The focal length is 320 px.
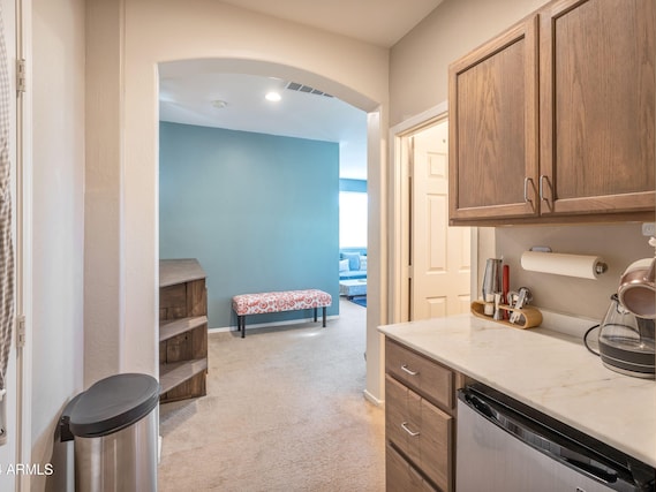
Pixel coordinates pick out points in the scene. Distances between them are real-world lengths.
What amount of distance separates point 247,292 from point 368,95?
3394 mm

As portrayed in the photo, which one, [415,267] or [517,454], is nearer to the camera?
[517,454]

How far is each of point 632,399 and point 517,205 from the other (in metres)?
0.71

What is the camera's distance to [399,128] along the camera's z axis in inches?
93.7

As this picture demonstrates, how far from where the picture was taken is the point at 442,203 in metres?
2.64

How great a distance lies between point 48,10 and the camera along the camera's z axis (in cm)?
135

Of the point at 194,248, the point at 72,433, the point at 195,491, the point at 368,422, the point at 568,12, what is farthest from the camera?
the point at 194,248

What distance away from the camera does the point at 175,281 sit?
2.62m

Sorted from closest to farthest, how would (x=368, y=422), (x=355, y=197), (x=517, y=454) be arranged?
(x=517, y=454) < (x=368, y=422) < (x=355, y=197)

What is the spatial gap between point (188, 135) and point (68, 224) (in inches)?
133

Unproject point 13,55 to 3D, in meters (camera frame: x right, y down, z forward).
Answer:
(-0.99, -0.60, 1.05)

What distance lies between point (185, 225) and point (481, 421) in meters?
4.40

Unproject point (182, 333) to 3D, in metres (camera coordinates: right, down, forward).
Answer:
(-1.25, 0.76, 2.84)

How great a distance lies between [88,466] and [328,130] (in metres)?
4.36

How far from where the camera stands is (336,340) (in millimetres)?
4288

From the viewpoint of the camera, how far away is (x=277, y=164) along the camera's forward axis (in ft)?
16.4

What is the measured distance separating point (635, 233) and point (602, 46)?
67 centimetres

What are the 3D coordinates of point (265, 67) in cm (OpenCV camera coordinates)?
(-42, -123, 224)

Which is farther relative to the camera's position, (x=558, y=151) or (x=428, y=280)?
(x=428, y=280)

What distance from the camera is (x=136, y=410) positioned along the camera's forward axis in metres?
1.43

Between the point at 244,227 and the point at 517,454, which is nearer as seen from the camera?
the point at 517,454

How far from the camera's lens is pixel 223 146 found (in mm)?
4696

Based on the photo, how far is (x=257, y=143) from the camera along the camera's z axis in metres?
4.87
